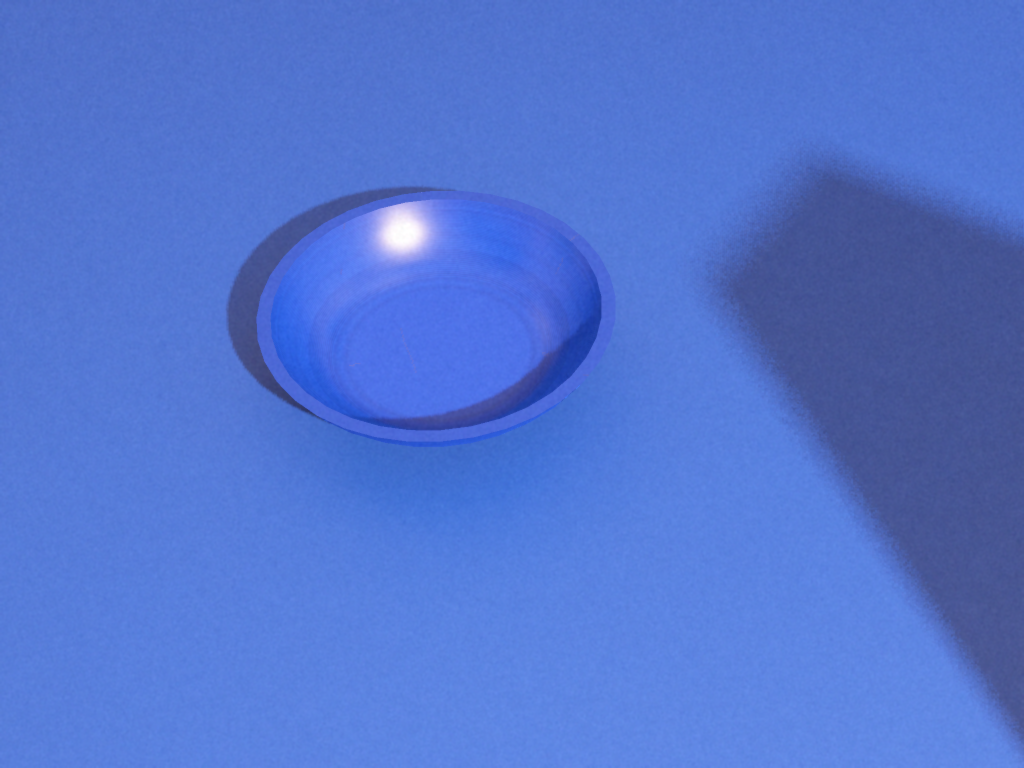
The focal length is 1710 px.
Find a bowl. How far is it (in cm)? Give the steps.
Pixel: (436, 317)
Opposite edges: (256, 319), (615, 319)
Size in the image = 615 − 256 = 359 px
Physical size ≈ 7.7 cm
Distance = focal length × physical size ÷ size in the image = 1710 × 7.7 ÷ 359 = 36.7 cm
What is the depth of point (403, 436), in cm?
34.2
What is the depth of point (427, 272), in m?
0.393
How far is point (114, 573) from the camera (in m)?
0.343
